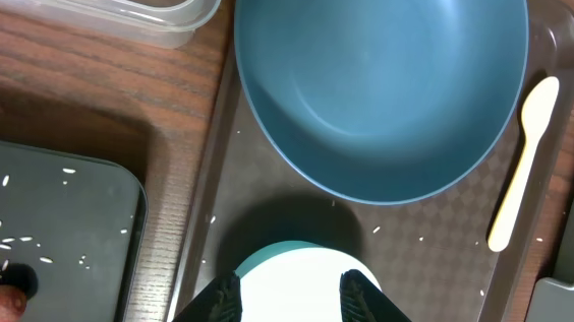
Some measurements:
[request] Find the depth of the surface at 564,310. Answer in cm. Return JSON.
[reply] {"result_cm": 30.3}
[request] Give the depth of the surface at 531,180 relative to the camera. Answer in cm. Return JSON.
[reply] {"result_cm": 29.9}
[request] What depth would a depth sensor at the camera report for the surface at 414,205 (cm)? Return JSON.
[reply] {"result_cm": 27.5}
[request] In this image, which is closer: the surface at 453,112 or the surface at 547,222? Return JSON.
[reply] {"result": "surface at 453,112"}
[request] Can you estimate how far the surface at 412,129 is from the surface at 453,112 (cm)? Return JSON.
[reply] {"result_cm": 3.3}
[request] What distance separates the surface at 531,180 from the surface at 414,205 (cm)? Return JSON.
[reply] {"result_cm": 12.1}
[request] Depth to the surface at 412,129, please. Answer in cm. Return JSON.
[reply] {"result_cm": 25.7}
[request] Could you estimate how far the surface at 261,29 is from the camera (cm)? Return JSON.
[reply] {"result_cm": 21.6}
